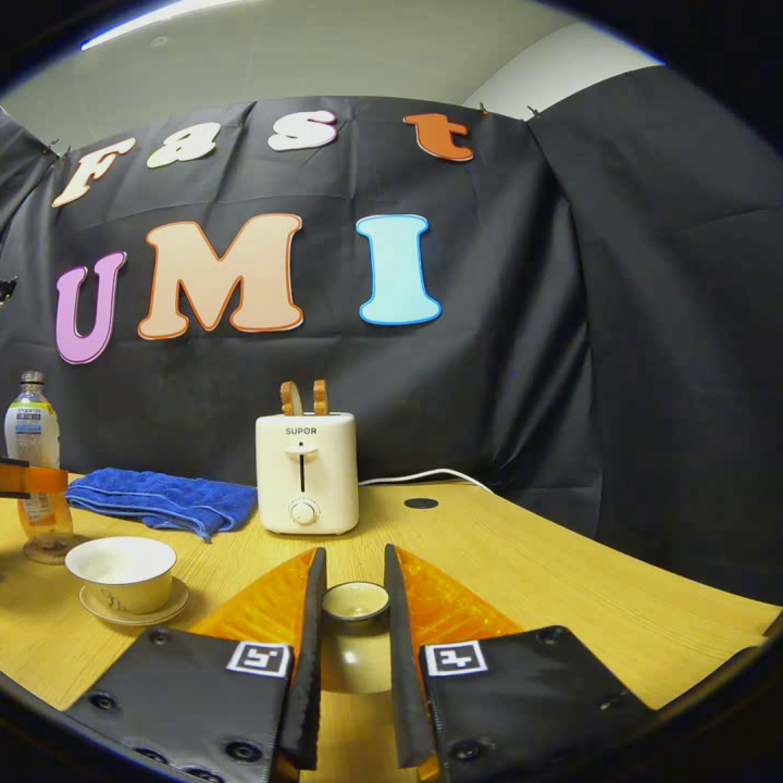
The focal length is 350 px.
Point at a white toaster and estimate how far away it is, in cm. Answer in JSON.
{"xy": [306, 472], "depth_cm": 41.6}
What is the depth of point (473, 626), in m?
0.08
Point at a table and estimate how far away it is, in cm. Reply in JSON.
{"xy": [587, 587], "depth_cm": 21.8}
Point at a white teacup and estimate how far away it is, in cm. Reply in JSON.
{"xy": [121, 571], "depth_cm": 19.3}
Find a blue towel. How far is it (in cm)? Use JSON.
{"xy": [160, 499], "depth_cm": 44.0}
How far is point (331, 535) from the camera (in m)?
0.43
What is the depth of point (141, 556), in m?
0.22
